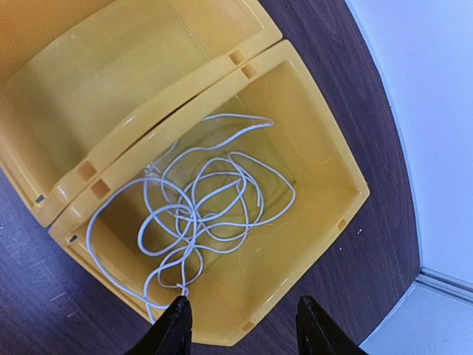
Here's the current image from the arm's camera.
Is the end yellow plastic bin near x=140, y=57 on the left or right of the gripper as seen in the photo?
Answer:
Left.
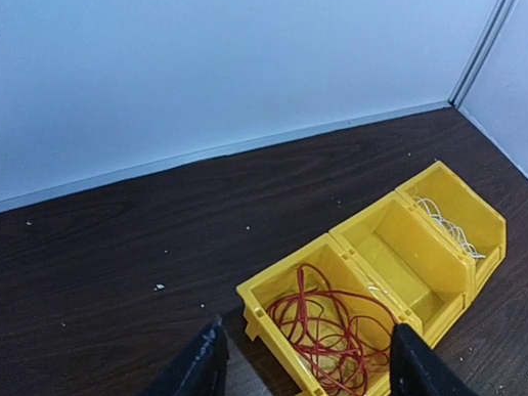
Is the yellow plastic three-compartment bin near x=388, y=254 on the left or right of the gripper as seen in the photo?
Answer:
Right.
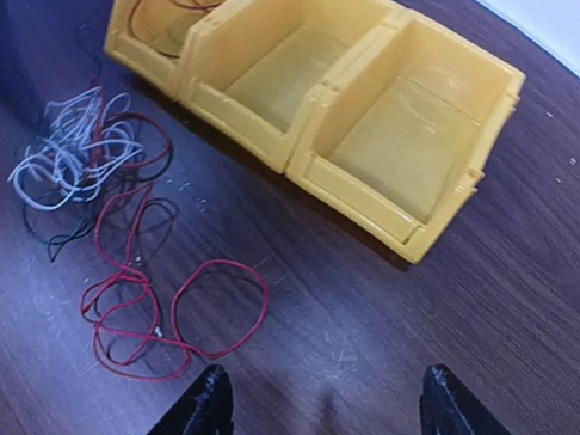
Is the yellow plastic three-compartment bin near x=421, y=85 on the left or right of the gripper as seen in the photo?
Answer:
Right.
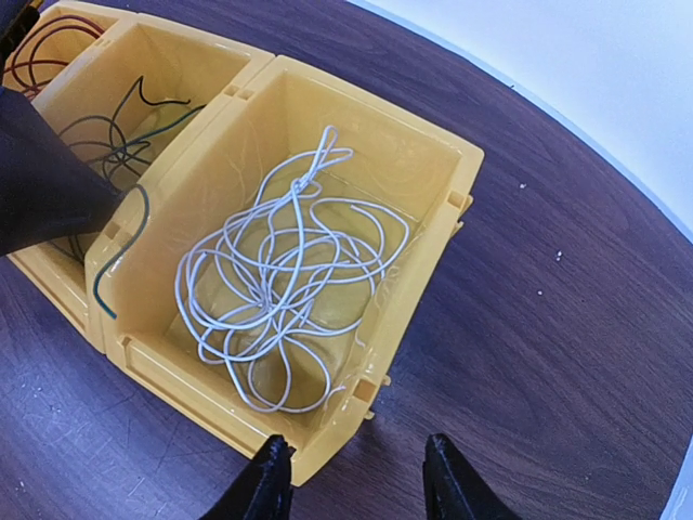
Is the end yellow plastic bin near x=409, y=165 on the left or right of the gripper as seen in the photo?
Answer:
Right.
